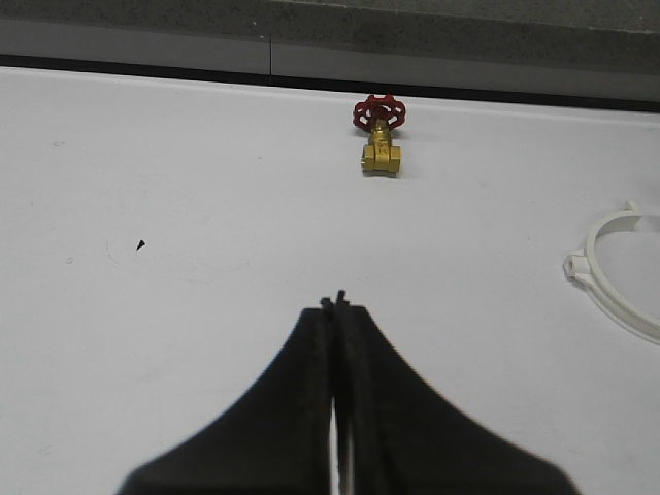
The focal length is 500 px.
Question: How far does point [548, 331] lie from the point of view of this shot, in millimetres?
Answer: Looks like 374 mm.

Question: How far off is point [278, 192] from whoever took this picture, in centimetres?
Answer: Looks like 44.9 cm.

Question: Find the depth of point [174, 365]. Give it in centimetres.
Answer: Close to 33.7 cm.

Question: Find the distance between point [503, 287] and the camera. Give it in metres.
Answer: Maybe 0.398 m.

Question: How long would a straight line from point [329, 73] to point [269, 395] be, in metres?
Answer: approx 0.505 m

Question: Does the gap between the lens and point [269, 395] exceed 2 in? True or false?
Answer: true

